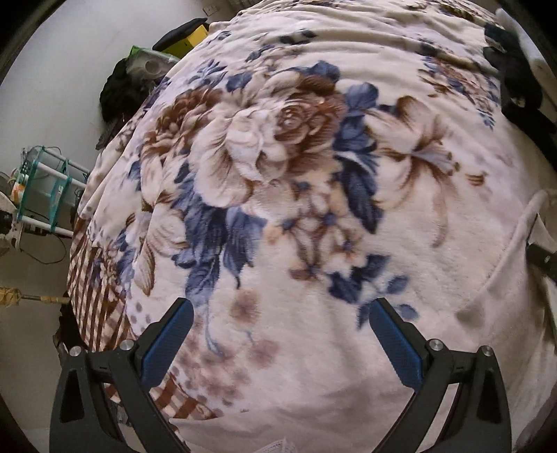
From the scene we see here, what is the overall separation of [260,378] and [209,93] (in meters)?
0.337

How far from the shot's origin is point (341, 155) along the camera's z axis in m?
0.164

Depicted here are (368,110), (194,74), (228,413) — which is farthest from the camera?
(194,74)

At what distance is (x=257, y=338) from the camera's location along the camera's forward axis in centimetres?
14.7

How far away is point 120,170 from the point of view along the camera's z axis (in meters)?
0.267

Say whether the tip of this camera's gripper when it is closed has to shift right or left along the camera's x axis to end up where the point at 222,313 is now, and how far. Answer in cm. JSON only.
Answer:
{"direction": "left", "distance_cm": 4.6}

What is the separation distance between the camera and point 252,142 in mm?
190

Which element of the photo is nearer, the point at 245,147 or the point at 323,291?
the point at 323,291

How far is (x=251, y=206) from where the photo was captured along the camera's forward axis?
174mm

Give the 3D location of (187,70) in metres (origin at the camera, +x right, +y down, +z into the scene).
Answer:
(-0.185, -0.328, 0.299)

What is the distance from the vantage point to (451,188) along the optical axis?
5.27 inches

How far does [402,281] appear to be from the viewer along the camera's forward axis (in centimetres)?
13.1

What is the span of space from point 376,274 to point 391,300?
2.2 cm

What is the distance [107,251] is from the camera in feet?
0.765

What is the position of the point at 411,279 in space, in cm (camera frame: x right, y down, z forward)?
(9.3, 3.1, 12.9)

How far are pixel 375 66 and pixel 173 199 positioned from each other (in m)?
0.279

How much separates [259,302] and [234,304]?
0.067ft

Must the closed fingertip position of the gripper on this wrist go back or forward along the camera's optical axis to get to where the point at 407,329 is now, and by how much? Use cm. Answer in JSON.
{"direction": "back", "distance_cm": 5.6}

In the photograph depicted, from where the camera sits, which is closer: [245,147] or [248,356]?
[248,356]

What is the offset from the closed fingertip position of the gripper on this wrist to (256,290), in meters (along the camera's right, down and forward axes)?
(-0.018, 0.005, 0.026)

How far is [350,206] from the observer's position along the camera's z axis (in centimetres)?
15.4

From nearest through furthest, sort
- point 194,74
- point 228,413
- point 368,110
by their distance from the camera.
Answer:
1. point 228,413
2. point 368,110
3. point 194,74

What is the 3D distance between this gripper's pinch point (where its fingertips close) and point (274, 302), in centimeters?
2.4

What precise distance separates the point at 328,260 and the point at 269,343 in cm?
7.5

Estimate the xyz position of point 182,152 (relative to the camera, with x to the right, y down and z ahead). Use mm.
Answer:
(-114, -98, 218)

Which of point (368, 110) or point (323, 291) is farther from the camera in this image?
point (368, 110)

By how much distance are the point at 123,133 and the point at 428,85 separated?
1.689 ft
